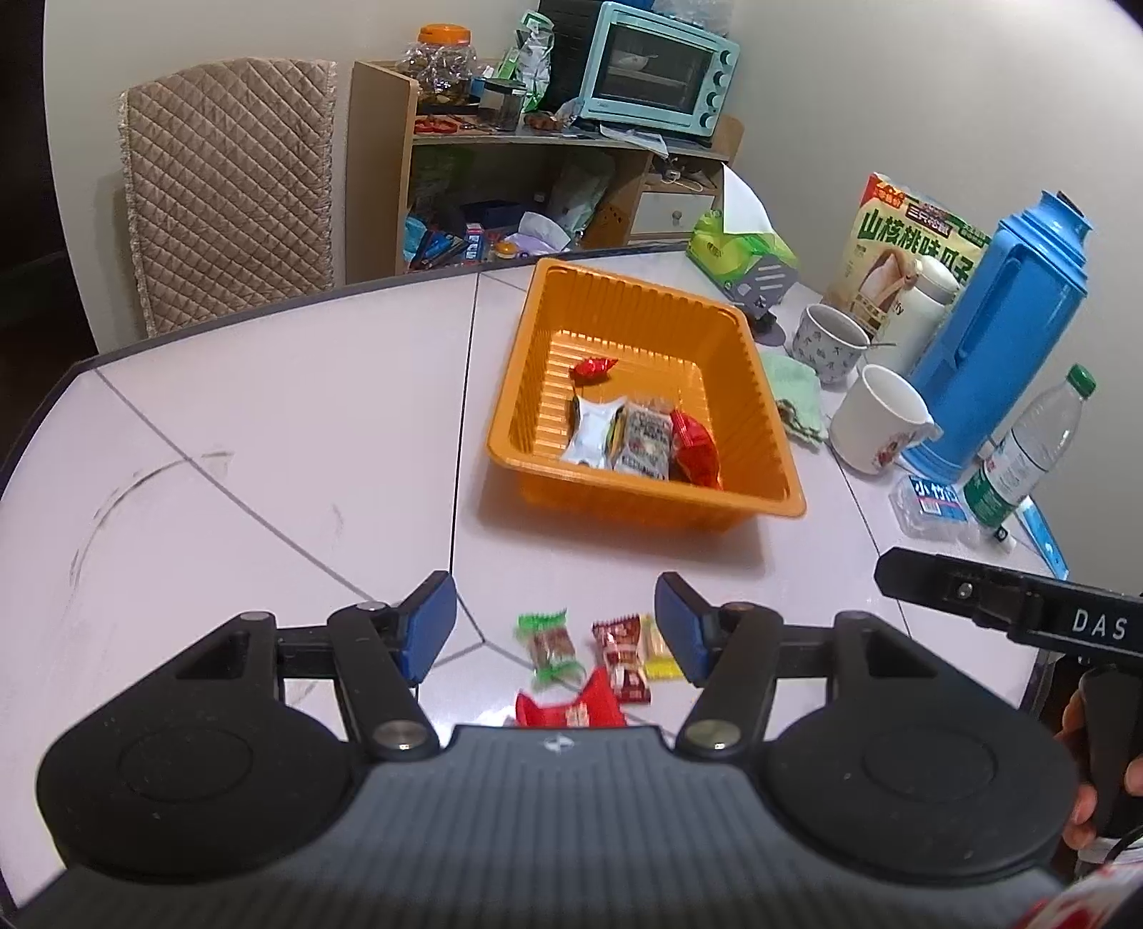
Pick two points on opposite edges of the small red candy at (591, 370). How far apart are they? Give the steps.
True size ≈ 4.0 cm
Opposite edges: (569, 374), (613, 367)
Size in pixels = √((613 − 569)² + (374 − 367)²) = 45 px
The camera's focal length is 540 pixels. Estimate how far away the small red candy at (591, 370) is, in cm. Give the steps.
Depth = focal length × true size ÷ size in pixels = 540 × 4.0 ÷ 45 = 48.0 cm
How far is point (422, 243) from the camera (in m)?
1.035
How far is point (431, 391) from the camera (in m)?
0.433
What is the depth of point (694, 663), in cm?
10.1
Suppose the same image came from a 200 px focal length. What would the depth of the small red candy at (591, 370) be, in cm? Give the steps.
Depth = focal length × true size ÷ size in pixels = 200 × 4.0 ÷ 45 = 17.8 cm
